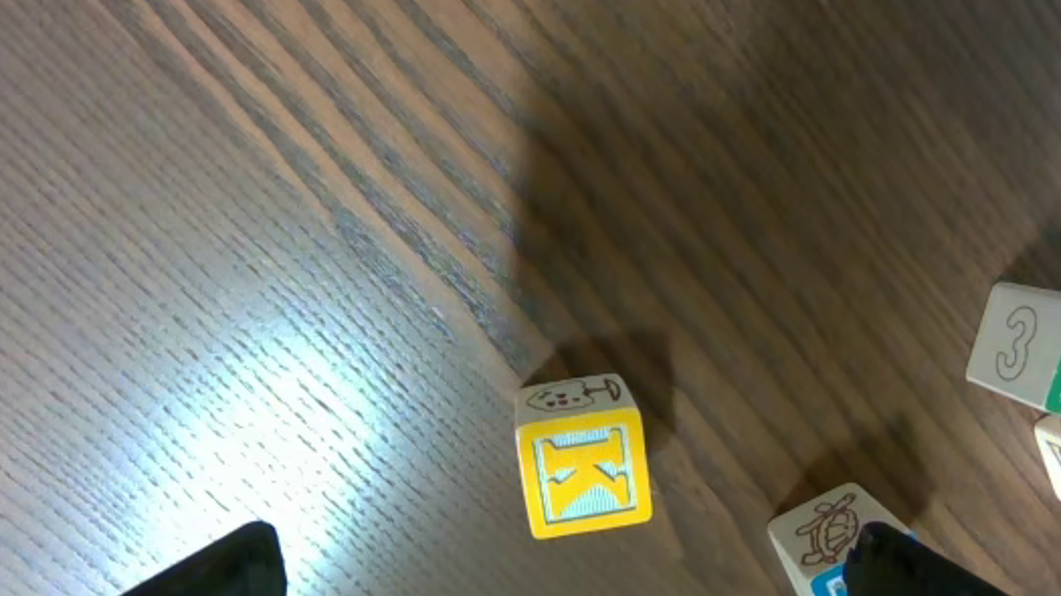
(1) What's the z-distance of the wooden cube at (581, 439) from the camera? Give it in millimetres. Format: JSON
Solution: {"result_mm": 154}
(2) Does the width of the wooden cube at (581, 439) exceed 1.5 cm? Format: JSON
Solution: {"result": true}
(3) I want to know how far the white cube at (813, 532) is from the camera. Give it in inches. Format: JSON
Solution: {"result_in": 7.2}
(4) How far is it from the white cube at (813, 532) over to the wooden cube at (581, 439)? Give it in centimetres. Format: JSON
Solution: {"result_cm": 7.8}
